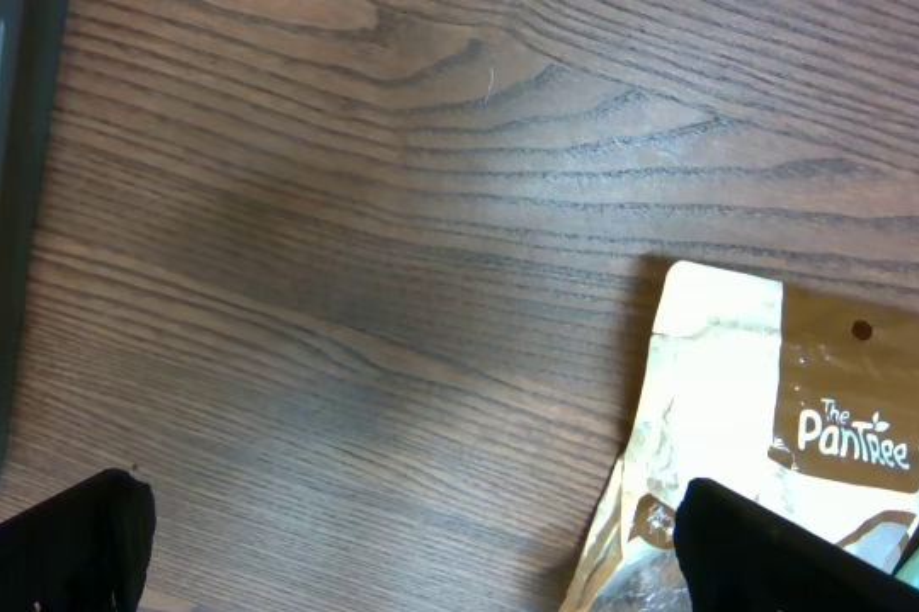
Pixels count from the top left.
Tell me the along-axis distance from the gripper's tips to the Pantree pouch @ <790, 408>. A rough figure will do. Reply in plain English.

Ignoring sideways offset, the Pantree pouch @ <790, 408> is ahead of the fingertips along the approach axis by 3 in.

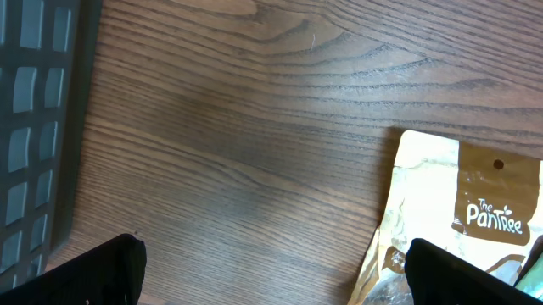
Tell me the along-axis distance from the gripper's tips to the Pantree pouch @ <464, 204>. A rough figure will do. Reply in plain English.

Ignoring sideways offset, the Pantree pouch @ <464, 204> is ahead of the fingertips along the approach axis by 3 in.

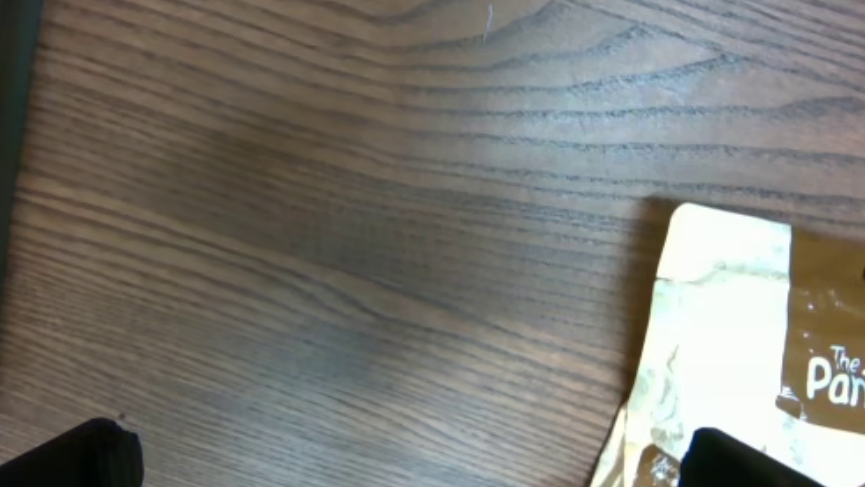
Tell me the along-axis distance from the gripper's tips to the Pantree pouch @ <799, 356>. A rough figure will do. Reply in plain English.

Ignoring sideways offset, the Pantree pouch @ <799, 356> is ahead of the fingertips along the approach axis by 3 in.

